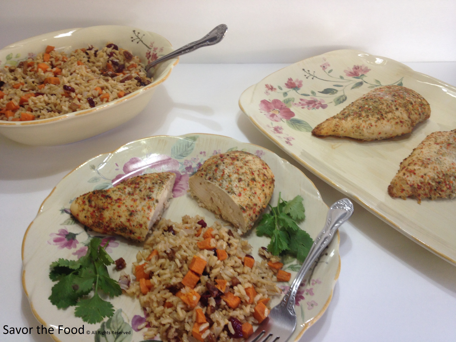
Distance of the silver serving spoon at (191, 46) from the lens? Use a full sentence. Seen from the camera, the silver serving spoon at (191, 46) lies at a depth of 19.7 inches.
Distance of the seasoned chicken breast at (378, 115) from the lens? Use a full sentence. Seen from the camera, the seasoned chicken breast at (378, 115) lies at a depth of 19.8 inches.
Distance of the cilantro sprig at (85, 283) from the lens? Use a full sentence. Seen from the camera, the cilantro sprig at (85, 283) lies at a depth of 13.4 inches.
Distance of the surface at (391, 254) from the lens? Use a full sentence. Seen from the camera, the surface at (391, 254) lies at a depth of 15.5 inches.
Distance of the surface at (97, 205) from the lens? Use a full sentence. Seen from the camera, the surface at (97, 205) lies at a depth of 15.3 inches.
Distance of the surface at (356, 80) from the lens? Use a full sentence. Seen from the camera, the surface at (356, 80) lies at a depth of 23.2 inches.
